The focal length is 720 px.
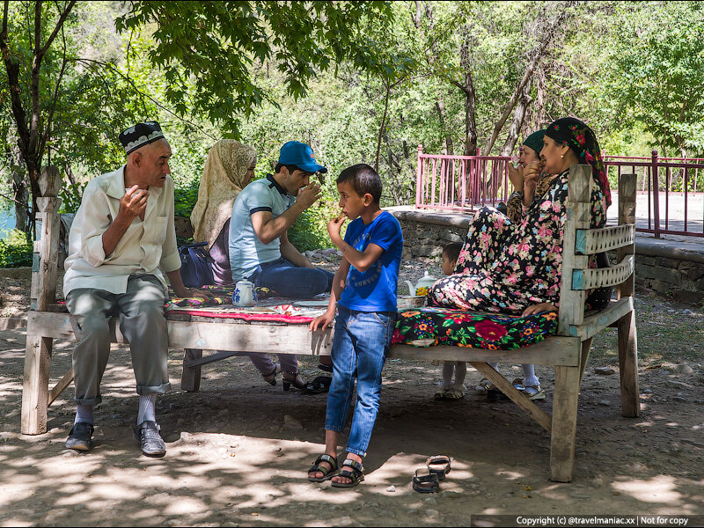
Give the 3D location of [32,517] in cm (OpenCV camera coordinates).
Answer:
(-128, 102, 285)

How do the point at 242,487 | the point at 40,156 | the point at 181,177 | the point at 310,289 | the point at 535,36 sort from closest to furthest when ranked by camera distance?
the point at 242,487, the point at 310,289, the point at 40,156, the point at 181,177, the point at 535,36

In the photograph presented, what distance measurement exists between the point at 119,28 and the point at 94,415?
4326 millimetres

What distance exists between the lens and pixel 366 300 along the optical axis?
333 cm

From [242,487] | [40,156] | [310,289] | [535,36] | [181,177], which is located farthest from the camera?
[535,36]

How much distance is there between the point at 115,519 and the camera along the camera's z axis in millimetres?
2864

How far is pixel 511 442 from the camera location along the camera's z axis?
12.7ft

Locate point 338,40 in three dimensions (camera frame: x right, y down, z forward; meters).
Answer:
(-0.13, -2.10, 6.72)

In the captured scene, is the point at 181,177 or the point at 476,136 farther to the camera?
the point at 476,136

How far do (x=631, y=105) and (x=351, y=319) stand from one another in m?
18.3

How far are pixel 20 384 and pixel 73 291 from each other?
178 centimetres

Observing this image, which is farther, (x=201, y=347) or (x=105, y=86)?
(x=105, y=86)

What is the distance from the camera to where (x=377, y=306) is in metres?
3.33

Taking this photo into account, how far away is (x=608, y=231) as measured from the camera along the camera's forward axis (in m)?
3.69

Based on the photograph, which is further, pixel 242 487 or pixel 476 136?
pixel 476 136

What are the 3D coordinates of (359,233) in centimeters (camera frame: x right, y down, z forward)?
(4, -14, 342)

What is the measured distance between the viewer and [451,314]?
11.7ft

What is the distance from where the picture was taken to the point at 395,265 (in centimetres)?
337

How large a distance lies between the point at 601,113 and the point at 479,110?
339cm

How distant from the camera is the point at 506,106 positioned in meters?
20.1

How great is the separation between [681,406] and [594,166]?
1735 millimetres

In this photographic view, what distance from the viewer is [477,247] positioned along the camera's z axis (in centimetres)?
400

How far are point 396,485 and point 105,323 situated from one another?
1692 millimetres
